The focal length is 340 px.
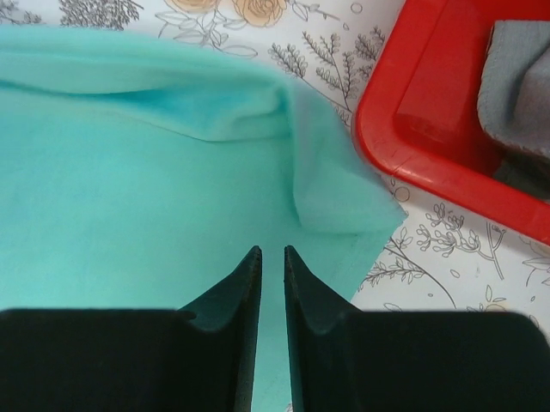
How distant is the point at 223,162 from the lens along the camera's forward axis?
8.03 inches

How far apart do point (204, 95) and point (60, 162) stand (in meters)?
0.10

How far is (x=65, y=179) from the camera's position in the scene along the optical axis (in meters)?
0.21

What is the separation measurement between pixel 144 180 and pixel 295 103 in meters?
0.10

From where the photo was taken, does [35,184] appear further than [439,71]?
Yes

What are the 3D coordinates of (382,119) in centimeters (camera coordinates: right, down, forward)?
(3.9, -3.2, 12.1)

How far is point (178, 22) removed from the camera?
197 millimetres

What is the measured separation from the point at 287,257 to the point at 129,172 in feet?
0.43

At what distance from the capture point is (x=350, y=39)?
0.633 ft

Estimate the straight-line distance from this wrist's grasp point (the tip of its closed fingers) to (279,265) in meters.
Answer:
0.06

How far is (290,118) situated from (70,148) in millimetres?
137

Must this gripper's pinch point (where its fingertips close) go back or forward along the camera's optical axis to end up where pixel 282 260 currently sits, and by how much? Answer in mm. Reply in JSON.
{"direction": "forward", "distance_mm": 59}

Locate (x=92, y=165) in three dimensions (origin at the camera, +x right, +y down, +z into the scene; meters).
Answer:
(-0.113, -0.028, 0.208)

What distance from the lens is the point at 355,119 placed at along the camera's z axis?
12.4cm

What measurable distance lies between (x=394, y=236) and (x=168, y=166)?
14.4 centimetres

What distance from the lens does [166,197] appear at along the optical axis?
0.681ft

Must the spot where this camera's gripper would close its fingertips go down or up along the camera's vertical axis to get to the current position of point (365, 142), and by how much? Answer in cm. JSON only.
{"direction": "up", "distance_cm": 4.3}

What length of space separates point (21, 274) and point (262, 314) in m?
0.16

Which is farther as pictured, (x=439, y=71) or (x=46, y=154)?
(x=46, y=154)

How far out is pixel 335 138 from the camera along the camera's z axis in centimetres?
19.5

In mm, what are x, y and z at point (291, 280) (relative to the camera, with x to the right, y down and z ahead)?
(5, 21, 102)

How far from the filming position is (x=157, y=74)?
0.20 m

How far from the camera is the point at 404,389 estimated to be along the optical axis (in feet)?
0.10

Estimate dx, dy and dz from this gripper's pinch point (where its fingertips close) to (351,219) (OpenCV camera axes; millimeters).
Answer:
(47, -13, 50)
